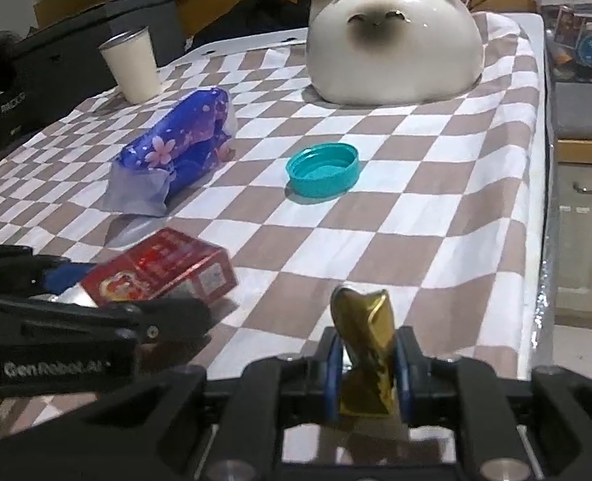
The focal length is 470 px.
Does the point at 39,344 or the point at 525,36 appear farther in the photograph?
the point at 525,36

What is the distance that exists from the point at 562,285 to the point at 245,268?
36.70 inches

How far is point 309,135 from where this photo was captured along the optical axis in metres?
0.393

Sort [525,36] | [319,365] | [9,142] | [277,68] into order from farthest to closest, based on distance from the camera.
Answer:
[9,142] → [277,68] → [525,36] → [319,365]

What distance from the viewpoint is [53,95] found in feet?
5.373

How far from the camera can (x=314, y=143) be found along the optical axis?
0.376 metres

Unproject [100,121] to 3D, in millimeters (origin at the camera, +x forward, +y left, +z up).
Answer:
(644, 297, 172)

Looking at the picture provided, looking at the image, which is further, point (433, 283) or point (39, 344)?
point (433, 283)

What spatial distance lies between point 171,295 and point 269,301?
52mm

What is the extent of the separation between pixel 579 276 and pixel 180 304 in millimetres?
990

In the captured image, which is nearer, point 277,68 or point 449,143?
point 449,143

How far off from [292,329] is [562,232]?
33.56 inches

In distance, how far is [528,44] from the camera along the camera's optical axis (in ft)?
1.378

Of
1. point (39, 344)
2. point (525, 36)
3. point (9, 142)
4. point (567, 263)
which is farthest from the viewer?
point (9, 142)

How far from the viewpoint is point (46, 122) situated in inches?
68.03

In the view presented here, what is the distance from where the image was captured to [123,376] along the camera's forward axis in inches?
6.01

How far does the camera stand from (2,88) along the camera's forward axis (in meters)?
1.746

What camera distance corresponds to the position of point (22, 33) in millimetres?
1942

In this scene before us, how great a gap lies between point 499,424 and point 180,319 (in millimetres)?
151

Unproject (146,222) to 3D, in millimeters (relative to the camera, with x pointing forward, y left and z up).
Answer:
(343, 114, 12)

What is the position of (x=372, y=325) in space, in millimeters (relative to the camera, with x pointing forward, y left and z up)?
(124, -20, -23)

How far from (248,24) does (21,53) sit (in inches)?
47.64

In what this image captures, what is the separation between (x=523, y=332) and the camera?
0.169 m
